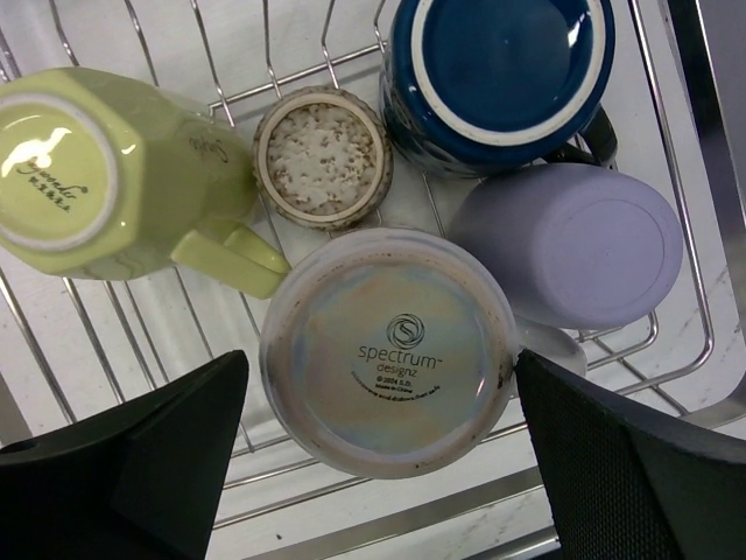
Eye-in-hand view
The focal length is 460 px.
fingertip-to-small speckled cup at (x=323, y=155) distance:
0.104 metres.
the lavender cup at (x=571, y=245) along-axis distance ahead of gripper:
0.026 metres.
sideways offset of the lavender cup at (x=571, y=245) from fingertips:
0.064 metres to the right.
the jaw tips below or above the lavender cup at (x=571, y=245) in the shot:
Below.
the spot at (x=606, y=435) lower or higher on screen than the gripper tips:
Lower.
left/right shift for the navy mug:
0.044 metres to the right.
